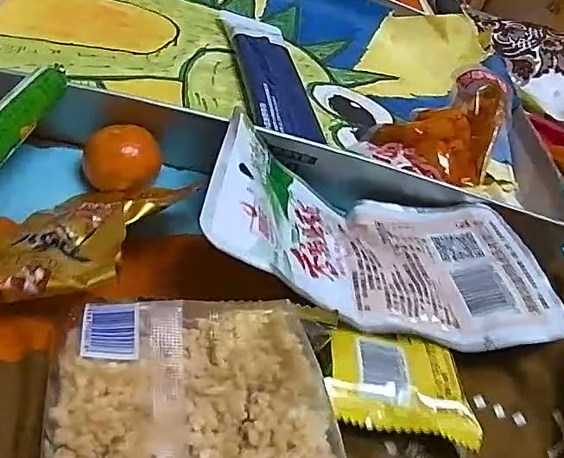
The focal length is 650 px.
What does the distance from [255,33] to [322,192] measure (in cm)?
16.3

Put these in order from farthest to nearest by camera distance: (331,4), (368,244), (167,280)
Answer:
(331,4) > (368,244) > (167,280)

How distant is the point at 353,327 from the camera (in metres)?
0.21

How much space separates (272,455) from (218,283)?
99 mm

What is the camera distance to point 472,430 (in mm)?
192

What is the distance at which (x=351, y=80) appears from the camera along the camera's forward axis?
1.416 ft

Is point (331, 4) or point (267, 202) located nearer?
point (267, 202)

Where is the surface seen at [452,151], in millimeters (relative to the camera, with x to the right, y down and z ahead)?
(96, -45, 352)

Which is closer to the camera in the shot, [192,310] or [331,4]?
[192,310]

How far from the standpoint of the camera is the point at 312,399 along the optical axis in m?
0.15

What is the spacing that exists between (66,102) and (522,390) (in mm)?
225

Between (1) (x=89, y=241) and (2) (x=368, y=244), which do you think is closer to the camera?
(1) (x=89, y=241)

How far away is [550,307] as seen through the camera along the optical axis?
0.763 feet

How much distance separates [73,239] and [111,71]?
0.567 feet

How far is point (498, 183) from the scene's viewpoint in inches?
15.38

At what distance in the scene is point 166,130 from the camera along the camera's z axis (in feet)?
0.93

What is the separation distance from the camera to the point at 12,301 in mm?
179

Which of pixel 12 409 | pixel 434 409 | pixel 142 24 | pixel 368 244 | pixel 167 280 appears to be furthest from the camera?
pixel 142 24

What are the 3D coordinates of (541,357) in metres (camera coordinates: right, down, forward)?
(0.104, 0.047, 0.236)

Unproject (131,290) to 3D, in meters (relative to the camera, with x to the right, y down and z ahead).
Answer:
(-0.051, 0.021, 0.213)

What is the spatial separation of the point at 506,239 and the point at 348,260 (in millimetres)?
83

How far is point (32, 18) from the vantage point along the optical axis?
36.1 cm

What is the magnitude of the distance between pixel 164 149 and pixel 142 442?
0.578ft
